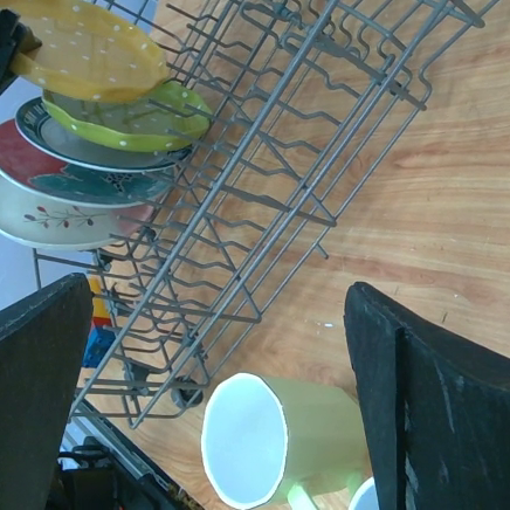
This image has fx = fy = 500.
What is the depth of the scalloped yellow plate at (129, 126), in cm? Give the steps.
Actual size ≈ 15.0 cm
Edges: (62, 125), (210, 112)
Apparent size = √((210 − 62)² + (125 − 112)²) = 149 px
Distance = focal length × actual size / apparent size = 500 × 15.0 / 149 = 50.3 cm
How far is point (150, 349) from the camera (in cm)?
59.3
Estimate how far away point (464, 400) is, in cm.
6.8
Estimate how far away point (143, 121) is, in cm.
53.6
